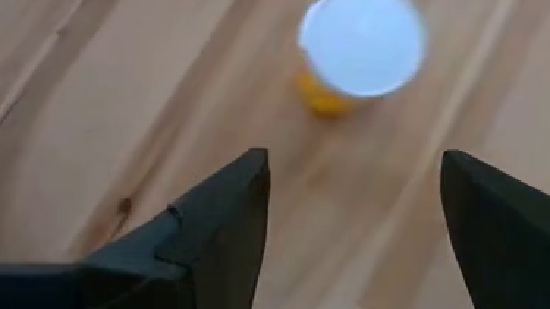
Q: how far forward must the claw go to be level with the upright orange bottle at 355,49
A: It's 1.2 centimeters.
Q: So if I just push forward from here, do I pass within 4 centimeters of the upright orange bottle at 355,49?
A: yes
